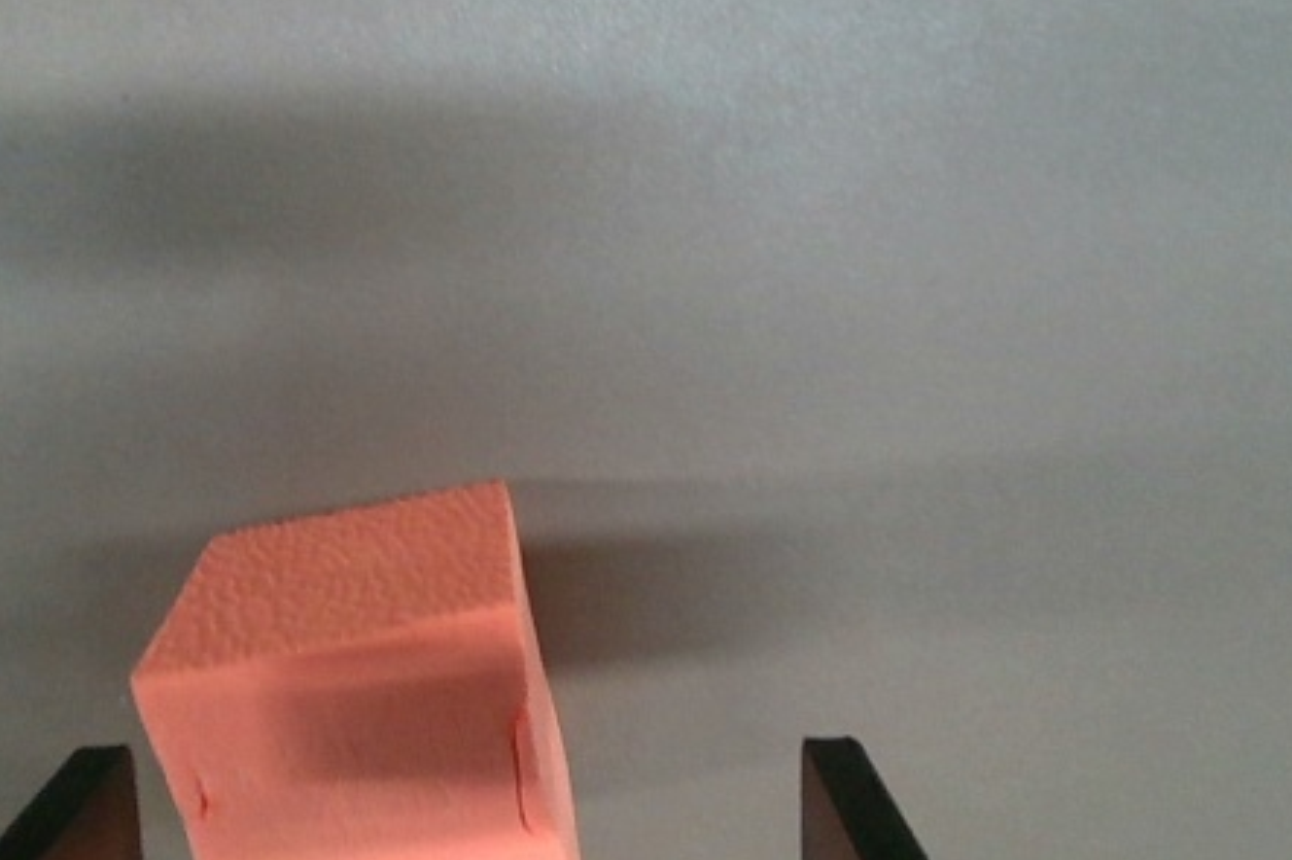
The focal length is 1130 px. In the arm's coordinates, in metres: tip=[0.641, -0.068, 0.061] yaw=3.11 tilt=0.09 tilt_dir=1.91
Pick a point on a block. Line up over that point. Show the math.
Block: pixel (371, 744)
Going straight down, the gripper lands at: (473, 739)
Error right in the picture ≈ -0.016 m
Error up in the picture ≈ -0.001 m
Picture right, in the arm's axes = (cos(yaw), sin(yaw)) = (cos(3.11), sin(3.11)) = (-1.000, 0.032)
Picture up, in the arm's axes = (-sin(yaw), cos(yaw)) = (-0.032, -1.000)
Move = error right × picture right + error up × picture up = -0.016 × (-1.000, 0.032) + (-0.001) × (-0.032, -1.000) = (0.016, 0.000) m
New position = tip + move = (0.641, -0.068) + (0.016, 0.000) = (0.657, -0.068) m
Distance to move = √(0.016² + 0.000²) = 0.016 m
Lined up to begin with (within 0.02 m)? 0.016 < 0.02, so yes
